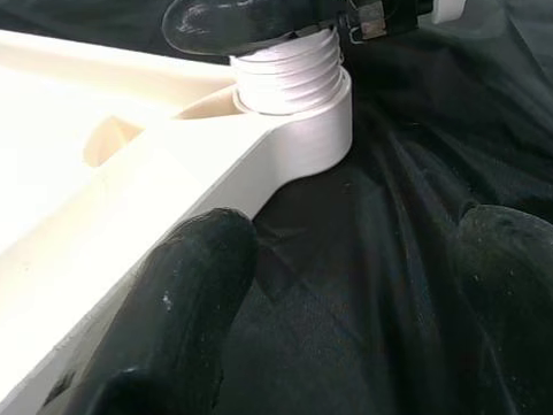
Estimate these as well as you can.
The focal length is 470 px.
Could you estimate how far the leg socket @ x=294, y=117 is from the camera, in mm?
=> Roughly 199 mm
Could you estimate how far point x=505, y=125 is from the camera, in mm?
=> Roughly 230 mm
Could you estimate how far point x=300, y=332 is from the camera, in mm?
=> Roughly 176 mm
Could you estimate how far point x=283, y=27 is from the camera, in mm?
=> Roughly 170 mm
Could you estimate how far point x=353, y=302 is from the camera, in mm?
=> Roughly 180 mm
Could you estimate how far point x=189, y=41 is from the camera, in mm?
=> Roughly 181 mm
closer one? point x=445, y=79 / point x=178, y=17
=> Point x=178, y=17
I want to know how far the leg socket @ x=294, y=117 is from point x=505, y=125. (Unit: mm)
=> Roughly 113 mm
